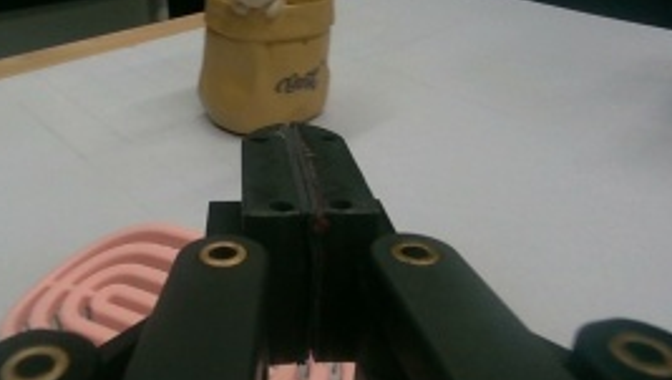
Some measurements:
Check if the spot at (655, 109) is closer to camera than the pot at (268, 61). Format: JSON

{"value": false}

